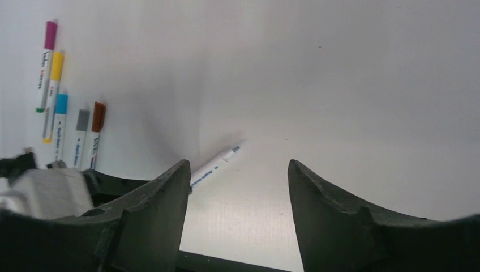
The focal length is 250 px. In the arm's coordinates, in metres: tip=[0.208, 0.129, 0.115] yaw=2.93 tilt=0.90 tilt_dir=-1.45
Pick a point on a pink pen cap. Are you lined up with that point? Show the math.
Pink pen cap: pixel (50, 34)
Going straight down, the gripper lands at: (280, 147)
Gap right in the image: about -0.355 m
Gap up in the image: about 0.160 m
Image right, in the arm's axes = (cos(yaw), sin(yaw)) = (cos(2.93), sin(2.93)) = (-0.978, 0.210)
Image up, in the arm's axes = (-sin(yaw), cos(yaw)) = (-0.210, -0.978)
Move = gap right * image right + gap up * image up = -0.355 * (-0.978, 0.210) + 0.160 * (-0.210, -0.978) = (0.314, -0.231) m
Goal = tip + move = (0.208, 0.129) + (0.314, -0.231) = (0.522, -0.102) m
Distance to move = sqrt(0.314^2 + (-0.231)^2) = 0.390 m
Lined up (within 0.02 m)? 0.390 >= 0.02, so no
